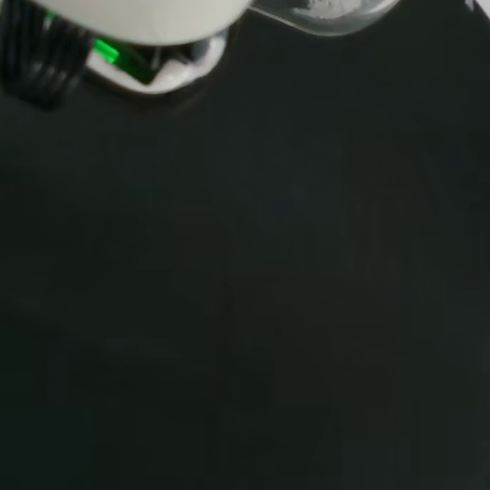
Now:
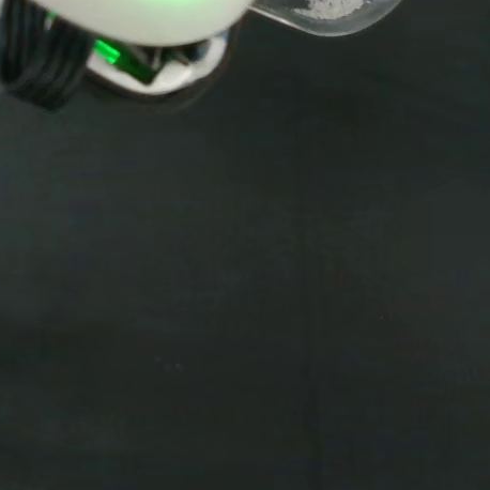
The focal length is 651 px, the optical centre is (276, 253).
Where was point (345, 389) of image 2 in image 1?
[257, 321]
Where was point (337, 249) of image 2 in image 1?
[281, 186]
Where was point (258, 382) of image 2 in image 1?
[183, 287]
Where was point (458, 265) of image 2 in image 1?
[374, 241]
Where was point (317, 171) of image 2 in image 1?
[281, 103]
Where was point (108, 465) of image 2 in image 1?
[17, 322]
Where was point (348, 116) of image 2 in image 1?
[319, 62]
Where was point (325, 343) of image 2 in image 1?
[251, 272]
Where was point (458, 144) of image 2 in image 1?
[399, 132]
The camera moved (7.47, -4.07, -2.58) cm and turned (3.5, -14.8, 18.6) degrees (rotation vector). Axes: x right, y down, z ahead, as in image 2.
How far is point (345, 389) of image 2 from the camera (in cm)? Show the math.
In image 1: (257, 321)
Lens distortion: small
Corrected for the turn = (257, 321) rotated by (-3.5, 14.8, -18.6) degrees = (456, 338)
Disparity in x = 456 - 345 = 111 px
Pixels from centre = 456 - 276 = 180 px
Depth = (focal length * move right - pixels from centre * move ahead) / disparity = (651 * 7.47 - 180 * (-2.58)) / 111 = (4862.97 - (-464.4)) / 111 = 5327.37 / 111 = 48.0 cm
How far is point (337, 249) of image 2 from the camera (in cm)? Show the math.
In image 1: (281, 186)
Lens distortion: small
Corrected for the turn = (281, 186) rotated by (-3.5, 14.8, -18.6) degrees = (434, 198)
Disparity in x = 434 - 337 = 97 px
Pixels from centre = 434 - 276 = 158 px
Depth = (focal length * move right - pixels from centre * move ahead) / disparity = (651 * 7.47 - 158 * (-2.58)) / 97 = (4862.97 - (-407.64)) / 97 = 5270.61 / 97 = 54.3 cm
